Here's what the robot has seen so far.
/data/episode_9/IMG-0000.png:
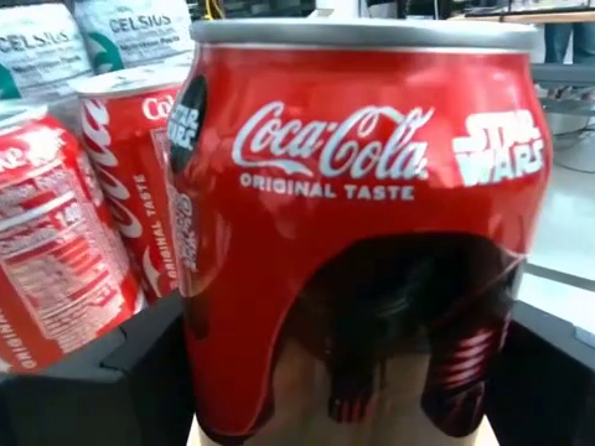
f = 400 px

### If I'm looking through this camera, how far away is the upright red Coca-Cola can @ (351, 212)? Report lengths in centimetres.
5.9 cm

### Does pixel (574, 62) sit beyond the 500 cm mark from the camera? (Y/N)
N

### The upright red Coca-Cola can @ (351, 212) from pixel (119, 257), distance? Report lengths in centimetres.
13.3 cm

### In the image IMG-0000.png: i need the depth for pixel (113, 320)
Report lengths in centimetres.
15.9 cm

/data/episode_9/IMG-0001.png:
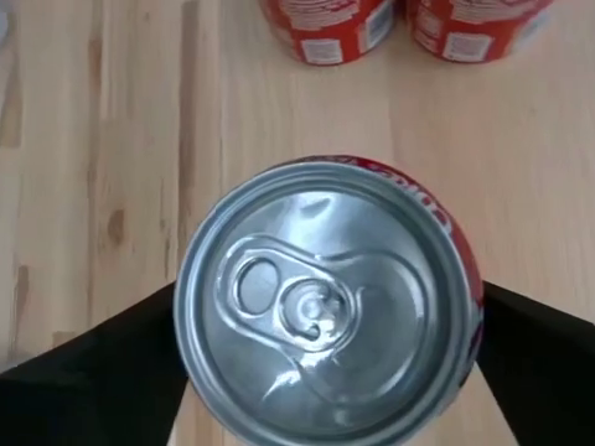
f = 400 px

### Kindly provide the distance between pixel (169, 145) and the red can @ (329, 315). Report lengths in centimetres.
34.3 cm

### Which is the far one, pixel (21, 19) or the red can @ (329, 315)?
Pixel (21, 19)

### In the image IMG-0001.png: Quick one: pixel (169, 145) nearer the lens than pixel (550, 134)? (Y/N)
N

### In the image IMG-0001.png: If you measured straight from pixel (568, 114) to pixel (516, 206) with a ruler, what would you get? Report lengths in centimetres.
4.7 cm

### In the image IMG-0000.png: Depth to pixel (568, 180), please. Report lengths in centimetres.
216.2 cm

